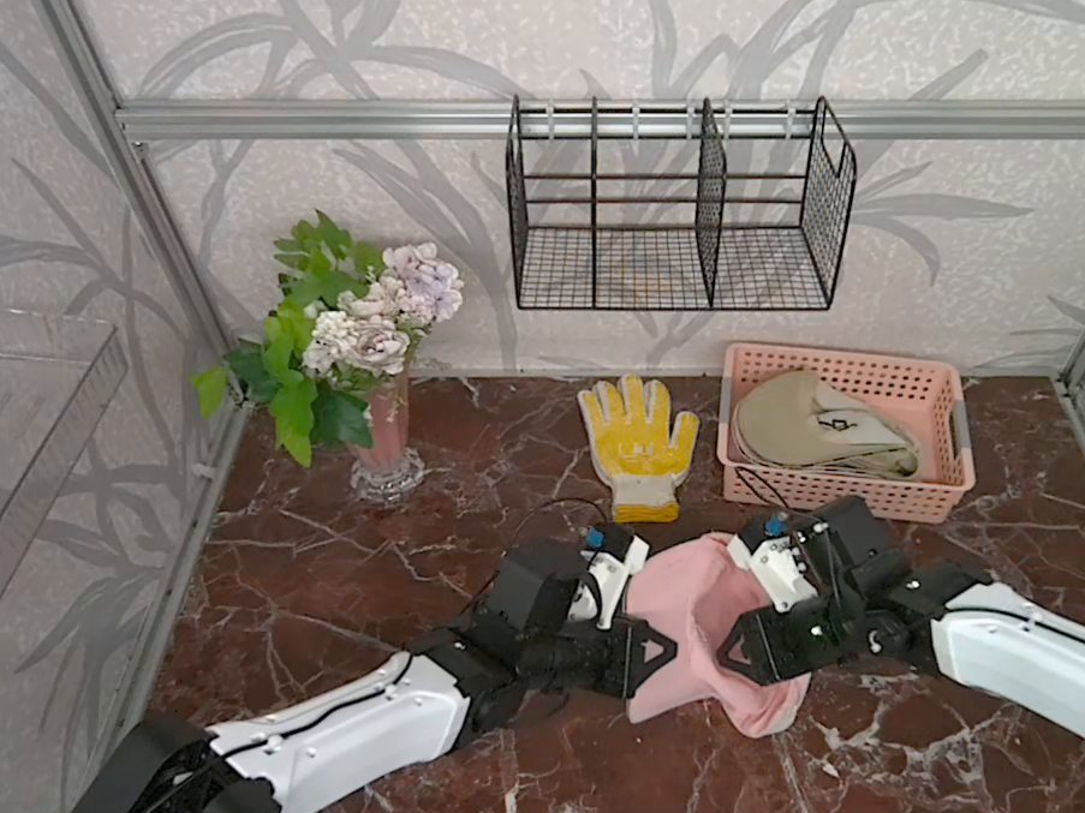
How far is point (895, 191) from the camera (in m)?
1.063
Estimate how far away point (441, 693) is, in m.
0.598
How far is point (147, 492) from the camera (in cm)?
107.0
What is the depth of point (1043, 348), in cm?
124.9
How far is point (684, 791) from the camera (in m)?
0.872
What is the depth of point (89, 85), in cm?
90.7
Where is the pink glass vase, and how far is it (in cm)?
(388, 472), 108.6 cm
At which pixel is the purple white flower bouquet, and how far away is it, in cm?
(350, 318), 85.2 cm
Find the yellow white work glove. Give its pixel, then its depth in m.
(636, 450), 1.139 m
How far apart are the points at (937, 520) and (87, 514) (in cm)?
96.4
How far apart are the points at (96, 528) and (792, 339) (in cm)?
88.9
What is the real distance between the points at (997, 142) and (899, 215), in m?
0.132
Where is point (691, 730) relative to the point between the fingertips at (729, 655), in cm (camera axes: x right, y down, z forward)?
-3.4, 8.7, 4.2
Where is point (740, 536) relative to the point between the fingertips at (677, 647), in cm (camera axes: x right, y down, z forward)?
5.9, -10.7, -0.9
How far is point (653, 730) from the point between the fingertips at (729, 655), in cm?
12.3
